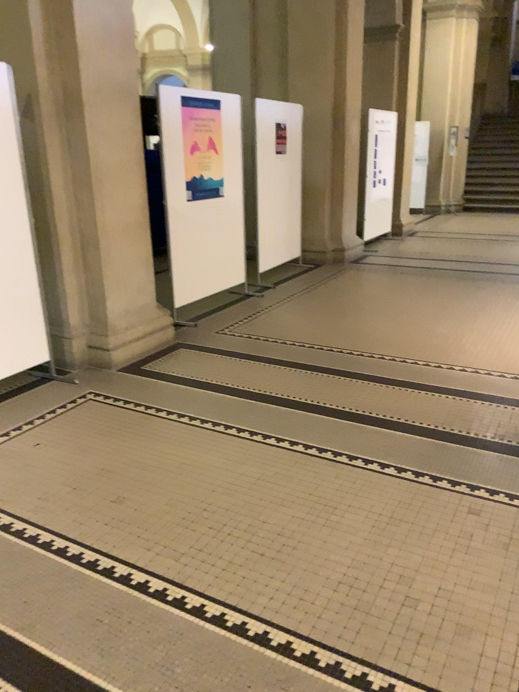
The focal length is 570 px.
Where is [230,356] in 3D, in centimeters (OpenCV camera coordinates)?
(-21, 14, 428)

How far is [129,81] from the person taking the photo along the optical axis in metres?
3.93

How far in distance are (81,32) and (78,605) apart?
3226 mm

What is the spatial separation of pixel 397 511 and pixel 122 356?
2.42 m

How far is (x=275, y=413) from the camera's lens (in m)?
3.33

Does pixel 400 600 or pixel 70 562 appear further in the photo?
pixel 70 562

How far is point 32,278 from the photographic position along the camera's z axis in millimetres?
3633

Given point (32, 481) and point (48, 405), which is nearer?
point (32, 481)

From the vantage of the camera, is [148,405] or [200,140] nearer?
[148,405]

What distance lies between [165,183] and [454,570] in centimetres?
380

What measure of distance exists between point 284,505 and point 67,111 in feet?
9.12

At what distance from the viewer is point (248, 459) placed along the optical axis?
9.32 feet

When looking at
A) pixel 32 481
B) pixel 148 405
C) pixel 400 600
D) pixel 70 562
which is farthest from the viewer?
pixel 148 405

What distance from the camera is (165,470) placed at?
2750mm

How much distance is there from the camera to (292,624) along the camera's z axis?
1822 millimetres

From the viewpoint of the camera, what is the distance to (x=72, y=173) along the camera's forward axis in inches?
147

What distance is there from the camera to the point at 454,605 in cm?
188

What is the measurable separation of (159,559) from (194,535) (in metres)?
0.18

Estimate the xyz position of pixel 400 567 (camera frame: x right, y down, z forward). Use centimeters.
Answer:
(51, 82, 206)

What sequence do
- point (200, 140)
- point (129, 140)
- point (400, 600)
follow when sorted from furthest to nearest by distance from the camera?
point (200, 140) > point (129, 140) > point (400, 600)

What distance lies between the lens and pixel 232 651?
1.73 m

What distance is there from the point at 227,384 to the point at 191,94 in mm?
2639

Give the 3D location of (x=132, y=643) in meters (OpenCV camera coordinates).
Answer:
(-0.39, 0.94, 1.77)
